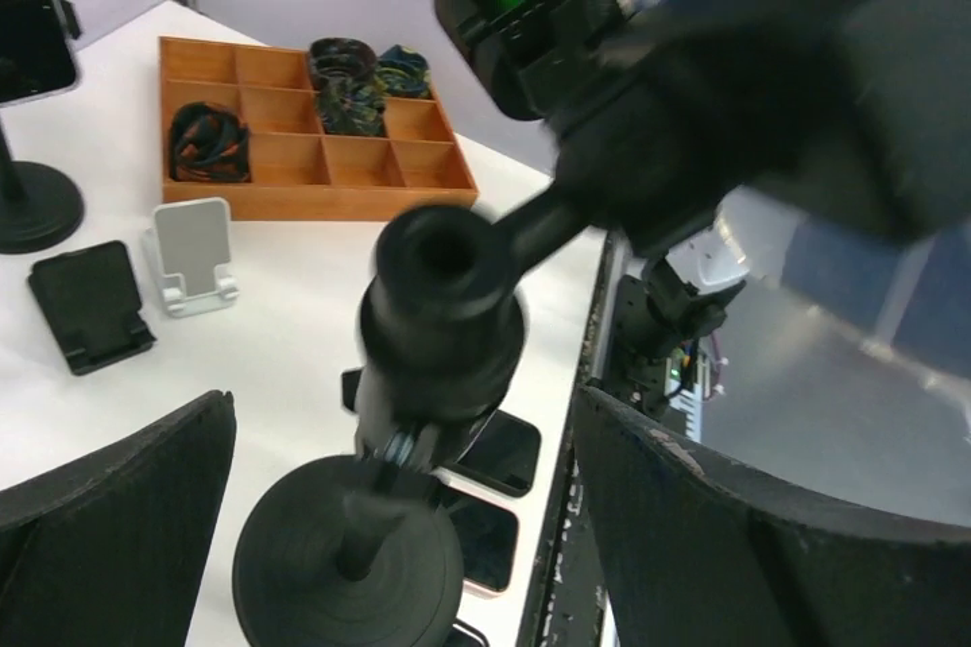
- Tell me whether the phone at (11, 39) is left or right of the end effector.
Options: right | left
- left
- How far is the phone at (11, 39) in front of your fingers, counting only the direction they point?
Options: 197 mm | 327 mm | 902 mm | 543 mm
- 327 mm
